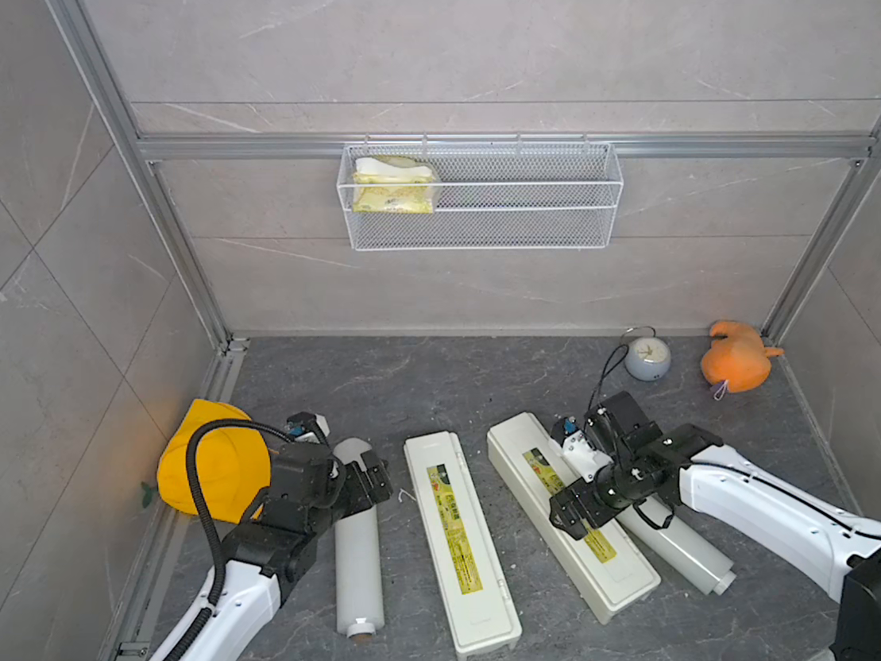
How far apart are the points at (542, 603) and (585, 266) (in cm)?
63.1
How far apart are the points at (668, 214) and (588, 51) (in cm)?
33.4
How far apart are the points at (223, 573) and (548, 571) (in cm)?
52.0
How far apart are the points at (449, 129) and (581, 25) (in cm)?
24.3
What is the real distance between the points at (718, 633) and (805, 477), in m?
0.346
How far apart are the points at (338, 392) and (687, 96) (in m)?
0.790
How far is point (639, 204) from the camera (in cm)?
104.3
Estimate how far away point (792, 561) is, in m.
0.515
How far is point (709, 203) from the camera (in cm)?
102.8
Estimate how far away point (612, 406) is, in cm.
69.4
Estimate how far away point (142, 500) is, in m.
0.981
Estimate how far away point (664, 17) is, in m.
0.805
